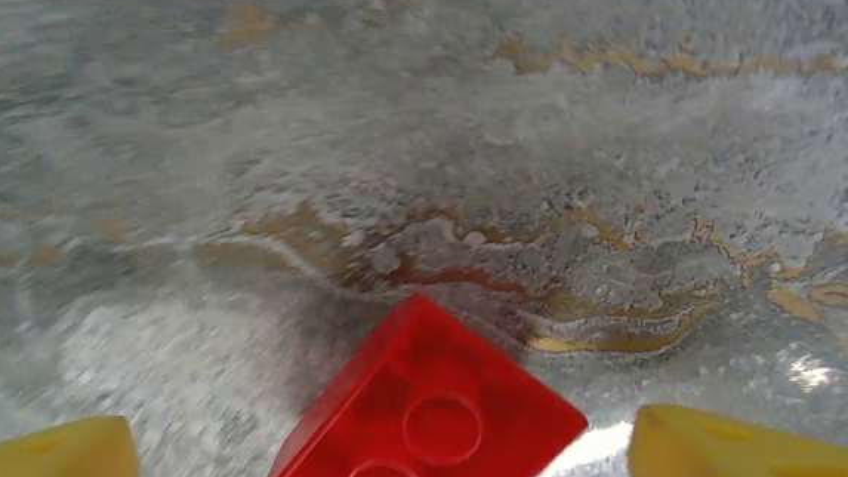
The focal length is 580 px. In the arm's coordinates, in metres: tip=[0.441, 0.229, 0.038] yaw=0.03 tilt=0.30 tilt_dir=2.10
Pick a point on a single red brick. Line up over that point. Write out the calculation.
Single red brick: at (419, 449)
Going straight down, the gripper lands at: (382, 438)
Offset right in the picture: about 0.006 m
Offset up in the picture: about 0.001 m
Picture right, in the arm's axes = (cos(yaw), sin(yaw)) = (cos(0.03), sin(0.03)) = (1.000, 0.030)
Picture up, in the arm's axes = (-sin(yaw), cos(yaw)) = (-0.030, 1.000)
Move = offset right * picture right + offset up * picture up = 0.006 * (1.000, 0.030) + 0.001 * (-0.030, 1.000) = (0.006, 0.001) m
Target = tip + move = (0.441, 0.229) + (0.006, 0.001) = (0.447, 0.230) m
Length of the move = sqrt(0.006^2 + 0.001^2) = 0.006 m
Lined up before the move (within 0.02 m)? 0.006 < 0.02, so yes
